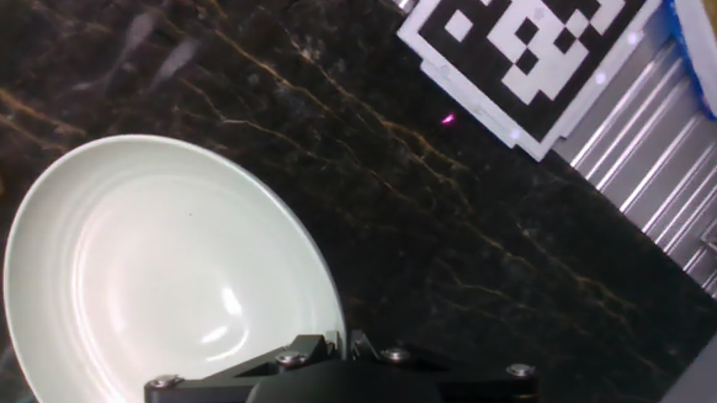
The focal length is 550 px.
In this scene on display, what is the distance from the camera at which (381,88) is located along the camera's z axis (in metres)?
0.43

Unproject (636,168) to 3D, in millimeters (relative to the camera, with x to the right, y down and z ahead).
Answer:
(259, -31, 522)

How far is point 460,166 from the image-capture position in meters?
0.47

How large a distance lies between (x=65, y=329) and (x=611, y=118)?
1.497 ft

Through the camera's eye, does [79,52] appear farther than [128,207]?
Yes

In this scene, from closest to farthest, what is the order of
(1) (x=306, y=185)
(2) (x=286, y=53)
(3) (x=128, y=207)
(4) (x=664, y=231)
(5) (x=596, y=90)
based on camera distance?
(3) (x=128, y=207) → (2) (x=286, y=53) → (1) (x=306, y=185) → (5) (x=596, y=90) → (4) (x=664, y=231)

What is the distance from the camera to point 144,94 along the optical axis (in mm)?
379

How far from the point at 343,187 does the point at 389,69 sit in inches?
3.90

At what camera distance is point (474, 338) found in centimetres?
53.1

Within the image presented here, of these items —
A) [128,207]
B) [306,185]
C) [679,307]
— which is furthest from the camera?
[679,307]

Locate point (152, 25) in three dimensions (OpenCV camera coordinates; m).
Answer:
(-0.137, -0.117, 0.366)

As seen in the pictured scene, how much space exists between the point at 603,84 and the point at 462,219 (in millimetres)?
167

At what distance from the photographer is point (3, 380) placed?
16.17 inches

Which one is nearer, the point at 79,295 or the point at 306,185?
the point at 79,295

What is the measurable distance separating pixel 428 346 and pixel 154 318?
0.34 meters

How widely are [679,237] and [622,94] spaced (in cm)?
17.5

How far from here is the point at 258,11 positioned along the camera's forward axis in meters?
0.38

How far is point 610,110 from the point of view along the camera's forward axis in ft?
1.62

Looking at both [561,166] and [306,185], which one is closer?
[306,185]

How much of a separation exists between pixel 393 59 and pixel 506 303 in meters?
0.26

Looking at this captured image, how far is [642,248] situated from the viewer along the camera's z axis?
0.56 metres

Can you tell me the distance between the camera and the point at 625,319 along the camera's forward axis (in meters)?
0.58

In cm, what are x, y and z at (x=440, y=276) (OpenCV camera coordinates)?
(7.3, 6.7, 49.8)
